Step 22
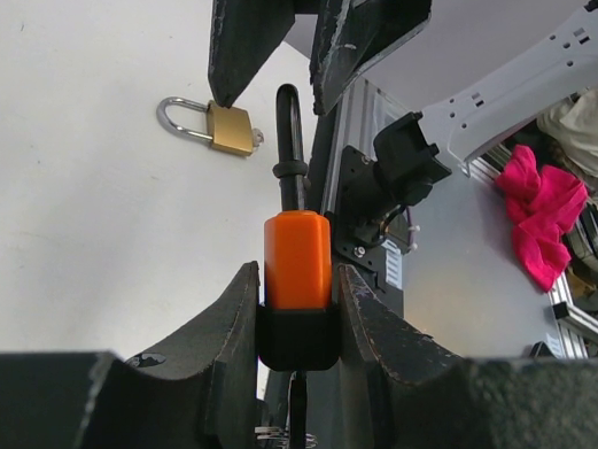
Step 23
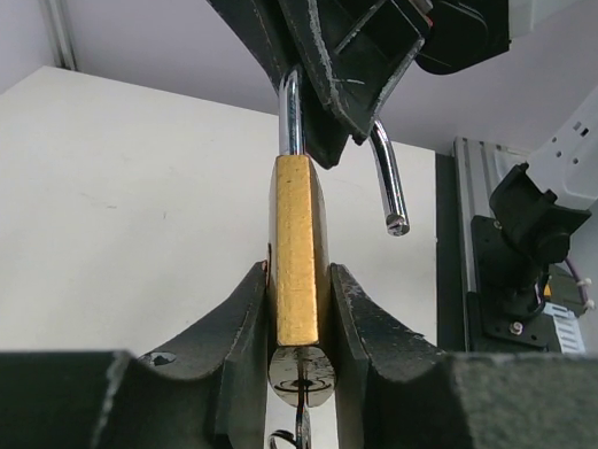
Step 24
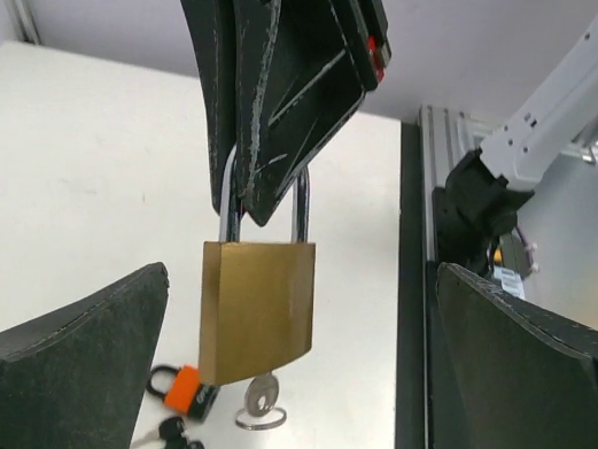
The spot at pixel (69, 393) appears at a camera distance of 91 mm.
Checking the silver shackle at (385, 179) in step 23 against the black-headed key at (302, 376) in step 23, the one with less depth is the black-headed key.
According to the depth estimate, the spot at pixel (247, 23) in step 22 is 156 mm from the camera.
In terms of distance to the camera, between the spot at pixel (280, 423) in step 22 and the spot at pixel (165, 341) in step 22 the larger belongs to the spot at pixel (280, 423) in step 22.
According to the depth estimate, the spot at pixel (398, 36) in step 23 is 185 mm from the camera.
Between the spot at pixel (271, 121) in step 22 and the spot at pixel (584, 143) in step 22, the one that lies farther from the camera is the spot at pixel (584, 143) in step 22.
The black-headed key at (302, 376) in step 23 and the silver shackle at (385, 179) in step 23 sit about 84 mm from each other.
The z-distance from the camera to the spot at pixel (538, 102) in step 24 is 446 mm.
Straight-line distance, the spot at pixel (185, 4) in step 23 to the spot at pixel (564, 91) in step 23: 619 mm.
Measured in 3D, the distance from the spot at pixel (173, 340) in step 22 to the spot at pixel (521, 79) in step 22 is 461 mm.
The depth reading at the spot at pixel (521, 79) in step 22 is 440 mm.
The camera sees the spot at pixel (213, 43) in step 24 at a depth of 171 mm.
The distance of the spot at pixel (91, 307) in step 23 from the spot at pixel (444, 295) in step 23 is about 391 mm.
